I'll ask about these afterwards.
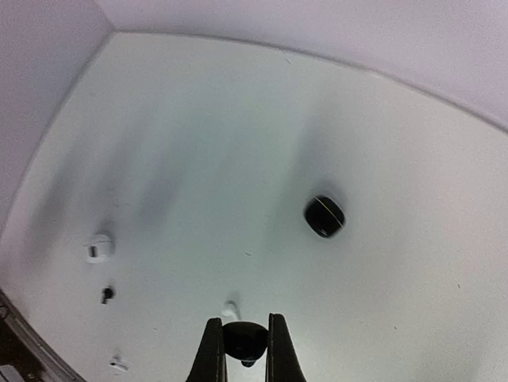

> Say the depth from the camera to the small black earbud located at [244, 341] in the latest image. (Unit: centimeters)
7.6 cm
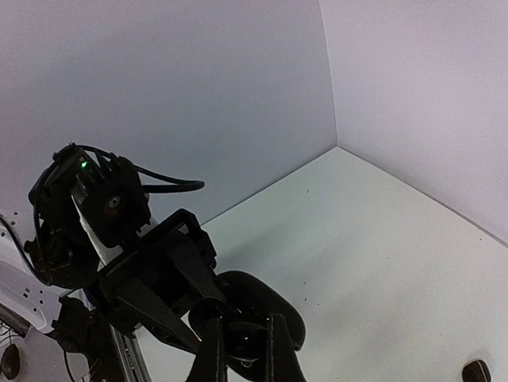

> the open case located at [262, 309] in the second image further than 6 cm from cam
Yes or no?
Yes
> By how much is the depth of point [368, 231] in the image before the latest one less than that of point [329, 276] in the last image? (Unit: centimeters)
13.1 cm
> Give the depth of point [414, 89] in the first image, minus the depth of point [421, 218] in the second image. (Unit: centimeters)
-11.0 cm
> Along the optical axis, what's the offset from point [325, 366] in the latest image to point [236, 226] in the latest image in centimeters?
28.8 cm
